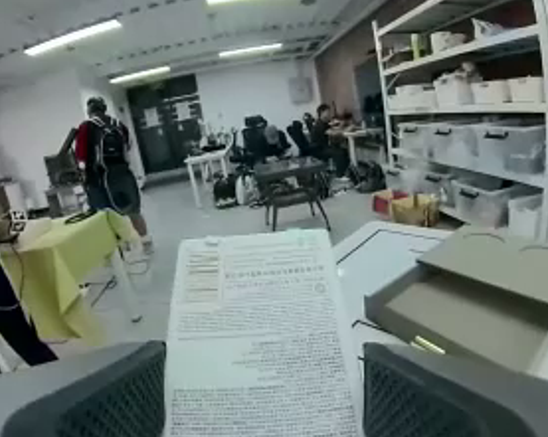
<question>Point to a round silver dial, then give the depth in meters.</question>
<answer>no round silver dial in view</answer>
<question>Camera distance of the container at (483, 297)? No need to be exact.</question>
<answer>0.4 m</answer>
